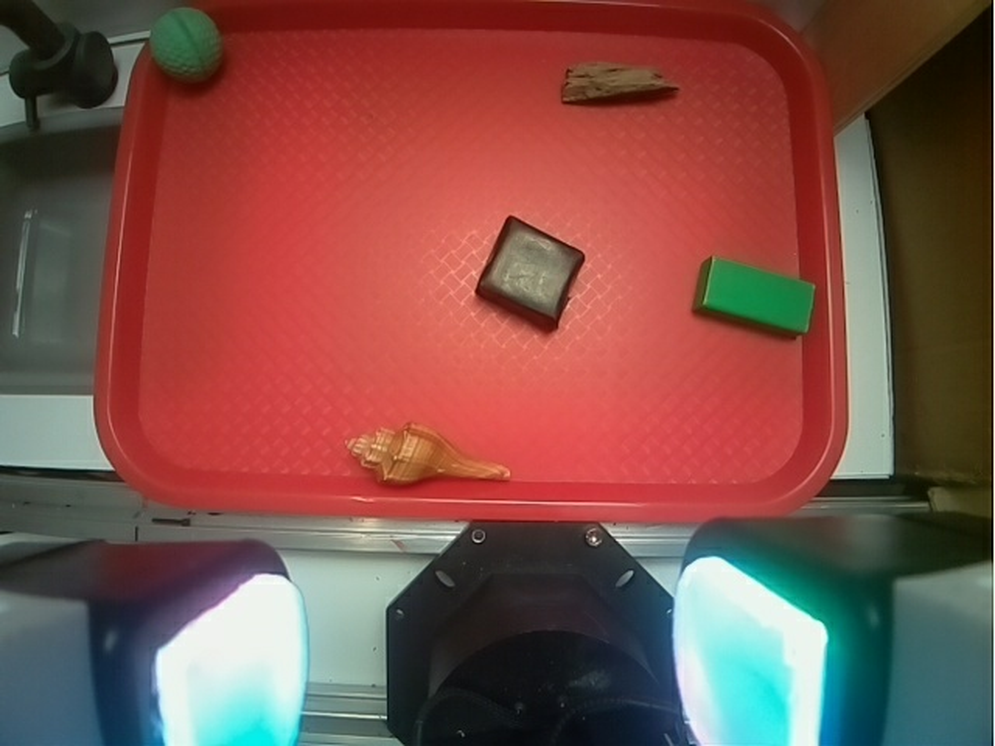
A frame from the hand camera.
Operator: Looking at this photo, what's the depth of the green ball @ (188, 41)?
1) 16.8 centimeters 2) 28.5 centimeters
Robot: 2
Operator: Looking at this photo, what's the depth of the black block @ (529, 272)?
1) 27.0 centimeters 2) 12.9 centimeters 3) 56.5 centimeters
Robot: 1
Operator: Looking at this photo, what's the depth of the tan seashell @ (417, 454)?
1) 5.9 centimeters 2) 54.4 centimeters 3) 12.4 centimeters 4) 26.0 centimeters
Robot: 4
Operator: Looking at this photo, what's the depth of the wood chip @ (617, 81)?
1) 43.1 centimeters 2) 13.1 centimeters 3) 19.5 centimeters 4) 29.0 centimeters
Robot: 4
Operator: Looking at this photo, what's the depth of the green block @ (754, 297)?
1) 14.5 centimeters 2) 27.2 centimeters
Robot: 2
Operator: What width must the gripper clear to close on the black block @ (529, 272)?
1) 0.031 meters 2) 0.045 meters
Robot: 2
